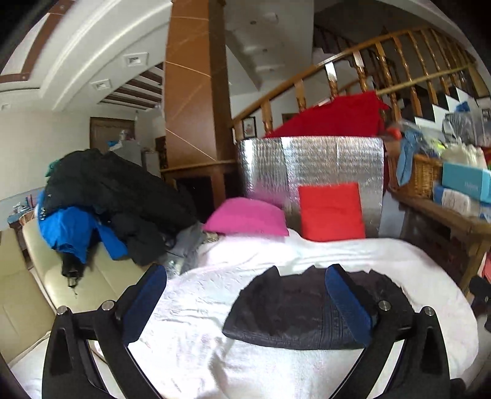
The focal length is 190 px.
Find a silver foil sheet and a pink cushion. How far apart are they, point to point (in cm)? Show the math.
Silver foil sheet: pixel (275, 166), depth ≈ 121.2 cm
Pink cushion: pixel (239, 215), depth ≈ 88.7 cm
Difference in the image plane ≈ 38.7 cm
Depth difference = 121.2 - 88.7 = 32.5 cm
Distance = √(difference in the image plane² + depth difference²) = √(38.7² + 32.5²) = 50.5 cm
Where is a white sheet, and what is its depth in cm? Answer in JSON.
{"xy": [183, 351], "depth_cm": 36.5}
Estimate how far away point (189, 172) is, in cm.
114.6
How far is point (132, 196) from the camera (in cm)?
62.3
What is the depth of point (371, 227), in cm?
108.8
